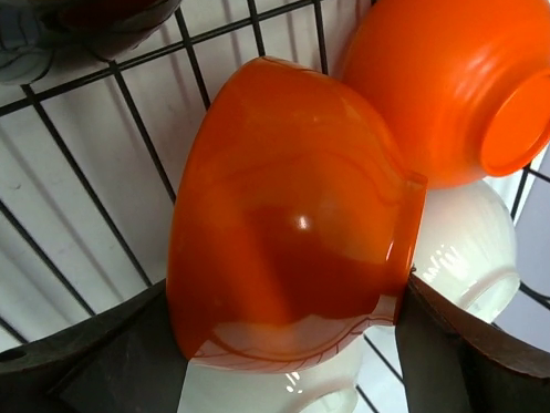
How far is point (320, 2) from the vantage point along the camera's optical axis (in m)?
0.169

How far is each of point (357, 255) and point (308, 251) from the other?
0.047 feet

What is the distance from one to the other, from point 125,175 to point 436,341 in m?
0.146

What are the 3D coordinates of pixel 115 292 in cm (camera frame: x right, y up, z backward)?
(-7.9, -4.3, -22.1)

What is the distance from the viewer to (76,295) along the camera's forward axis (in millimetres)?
188

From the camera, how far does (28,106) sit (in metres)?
0.158

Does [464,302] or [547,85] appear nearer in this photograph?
[547,85]

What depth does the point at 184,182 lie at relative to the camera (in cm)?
11.2

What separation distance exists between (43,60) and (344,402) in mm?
196

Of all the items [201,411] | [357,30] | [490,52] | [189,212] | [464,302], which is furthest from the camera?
[464,302]

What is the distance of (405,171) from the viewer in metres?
0.132

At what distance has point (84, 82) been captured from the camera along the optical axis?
159 mm

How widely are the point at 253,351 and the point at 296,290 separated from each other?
21 mm

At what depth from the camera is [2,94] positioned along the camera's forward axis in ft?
0.499

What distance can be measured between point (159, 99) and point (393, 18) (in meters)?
0.097

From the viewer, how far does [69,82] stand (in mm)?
149

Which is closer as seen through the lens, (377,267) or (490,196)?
(377,267)

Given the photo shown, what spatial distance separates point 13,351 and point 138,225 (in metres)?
0.125

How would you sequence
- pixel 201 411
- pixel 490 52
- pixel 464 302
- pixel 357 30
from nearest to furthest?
pixel 490 52 → pixel 357 30 → pixel 201 411 → pixel 464 302

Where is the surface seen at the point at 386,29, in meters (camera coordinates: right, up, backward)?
(0.044, 0.069, -0.169)

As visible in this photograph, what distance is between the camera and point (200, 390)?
202 millimetres

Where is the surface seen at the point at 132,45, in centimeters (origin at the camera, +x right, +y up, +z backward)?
(-3.4, 3.9, -10.9)
